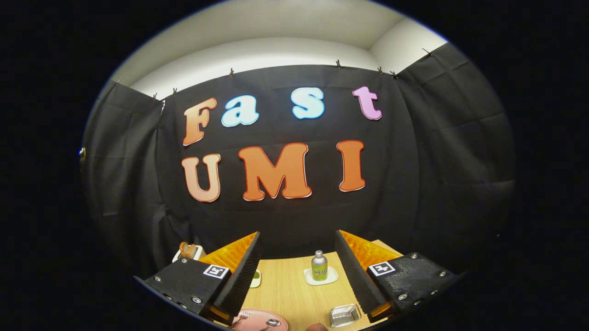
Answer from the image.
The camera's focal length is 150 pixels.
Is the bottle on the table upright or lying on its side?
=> Upright
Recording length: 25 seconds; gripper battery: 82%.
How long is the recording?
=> 25 seconds
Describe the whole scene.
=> A fisheye view shows a black curtain decorated with large colourful letters. In front of it is a light wooden table with a bottle on a white base, a small metallic tray and a pink item. Two black gripper fingers with orange inner parts reach in from the bottom.
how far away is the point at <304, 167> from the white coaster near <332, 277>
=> About 24.4 inches.
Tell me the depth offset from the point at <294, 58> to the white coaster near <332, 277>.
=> About -14.8 inches.
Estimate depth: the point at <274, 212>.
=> About 30.2 inches.
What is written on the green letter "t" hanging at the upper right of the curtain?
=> The letter "t" is pink or purple rather than green, and no writing can be seen on it.
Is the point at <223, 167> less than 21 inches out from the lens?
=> No.
